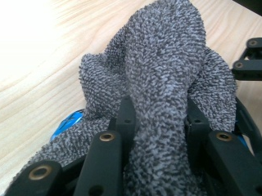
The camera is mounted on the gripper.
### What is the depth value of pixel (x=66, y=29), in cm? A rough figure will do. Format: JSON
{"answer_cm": 20}

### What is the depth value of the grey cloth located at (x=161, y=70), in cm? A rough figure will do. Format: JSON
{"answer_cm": 8}

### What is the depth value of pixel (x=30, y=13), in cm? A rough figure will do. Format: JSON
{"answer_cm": 20}

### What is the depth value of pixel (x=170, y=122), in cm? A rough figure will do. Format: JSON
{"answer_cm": 7}

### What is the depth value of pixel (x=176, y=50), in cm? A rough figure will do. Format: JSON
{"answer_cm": 8}

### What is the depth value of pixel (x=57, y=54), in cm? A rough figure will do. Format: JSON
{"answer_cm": 18}

